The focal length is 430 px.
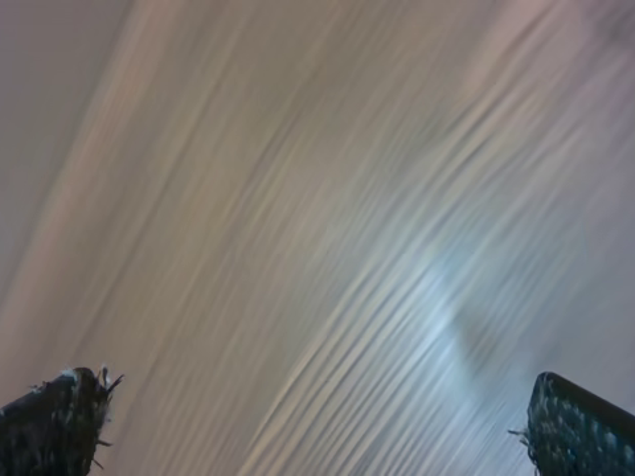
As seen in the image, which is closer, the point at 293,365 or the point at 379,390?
the point at 379,390

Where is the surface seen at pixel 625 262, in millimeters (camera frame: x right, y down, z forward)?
(157, 12, 215)

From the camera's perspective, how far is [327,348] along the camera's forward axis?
0.30 meters

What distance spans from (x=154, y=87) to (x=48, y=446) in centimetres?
40.7

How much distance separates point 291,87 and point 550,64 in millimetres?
180

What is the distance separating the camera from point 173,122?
0.40 meters

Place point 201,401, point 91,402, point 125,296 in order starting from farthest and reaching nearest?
point 125,296
point 201,401
point 91,402

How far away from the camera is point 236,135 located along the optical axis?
0.36m

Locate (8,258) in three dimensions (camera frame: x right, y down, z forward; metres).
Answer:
(-0.362, 0.024, 0.504)

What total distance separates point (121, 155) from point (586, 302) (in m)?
0.42

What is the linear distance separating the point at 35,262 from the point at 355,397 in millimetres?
419

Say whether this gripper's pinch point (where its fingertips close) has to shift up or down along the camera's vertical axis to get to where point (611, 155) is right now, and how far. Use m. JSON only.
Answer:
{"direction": "up", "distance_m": 0.078}

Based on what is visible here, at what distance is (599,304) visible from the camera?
21.9cm

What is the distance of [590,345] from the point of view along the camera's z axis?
21.9 centimetres

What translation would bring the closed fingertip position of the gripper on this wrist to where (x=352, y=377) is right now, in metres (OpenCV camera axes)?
(0.022, 0.058, 0.189)

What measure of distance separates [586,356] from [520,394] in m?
0.04

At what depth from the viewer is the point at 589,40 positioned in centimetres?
23.2

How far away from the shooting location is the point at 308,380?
301mm

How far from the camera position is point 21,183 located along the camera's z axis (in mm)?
472

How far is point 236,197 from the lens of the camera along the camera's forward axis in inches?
13.82

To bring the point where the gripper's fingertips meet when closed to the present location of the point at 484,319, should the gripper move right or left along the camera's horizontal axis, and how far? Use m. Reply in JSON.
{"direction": "right", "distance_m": 0.096}

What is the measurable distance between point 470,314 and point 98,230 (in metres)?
0.37

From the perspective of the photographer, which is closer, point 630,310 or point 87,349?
point 630,310

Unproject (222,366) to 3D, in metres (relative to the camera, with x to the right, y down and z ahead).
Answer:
(-0.075, 0.102, 0.341)

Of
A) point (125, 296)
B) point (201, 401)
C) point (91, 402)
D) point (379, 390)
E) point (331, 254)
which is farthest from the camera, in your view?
point (125, 296)

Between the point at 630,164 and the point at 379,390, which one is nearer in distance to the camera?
the point at 630,164

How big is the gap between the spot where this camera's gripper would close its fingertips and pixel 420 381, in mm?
185
